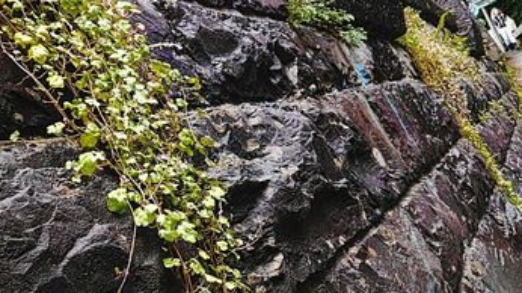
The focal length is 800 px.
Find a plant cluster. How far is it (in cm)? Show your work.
Position in the image: (323, 17)
Edges: (285, 2), (365, 35)
Apparent span = sqrt((365 - 285)^2 + (35 - 2)^2) = 87 px
Physical span ≈ 28.0 cm
Depth = focal length * physical span / apparent span = 800 * 28.0 / 87 = 257.5 cm
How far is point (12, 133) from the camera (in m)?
1.546
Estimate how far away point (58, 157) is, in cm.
155.3
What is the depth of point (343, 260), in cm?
186.3
